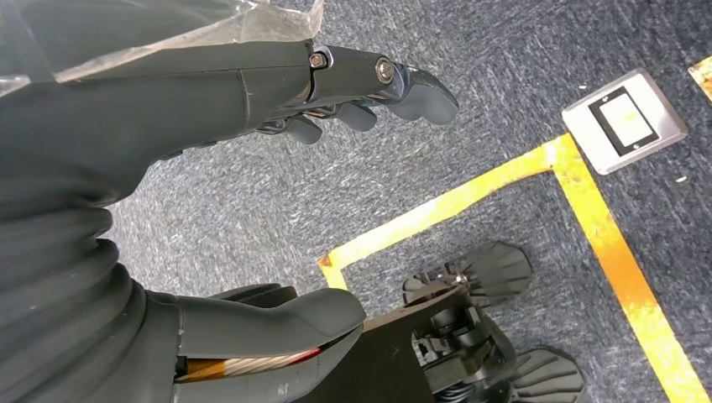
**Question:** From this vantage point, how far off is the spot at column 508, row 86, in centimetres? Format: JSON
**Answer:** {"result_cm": 58.6}

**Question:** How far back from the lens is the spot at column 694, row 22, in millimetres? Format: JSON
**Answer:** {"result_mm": 484}

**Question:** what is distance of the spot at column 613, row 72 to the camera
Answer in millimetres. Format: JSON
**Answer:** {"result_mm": 520}

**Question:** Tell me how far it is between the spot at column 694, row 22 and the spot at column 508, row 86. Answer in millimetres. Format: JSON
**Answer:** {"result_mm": 238}

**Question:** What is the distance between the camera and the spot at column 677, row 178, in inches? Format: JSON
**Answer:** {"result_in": 19.1}

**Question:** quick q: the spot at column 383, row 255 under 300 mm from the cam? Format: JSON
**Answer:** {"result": false}

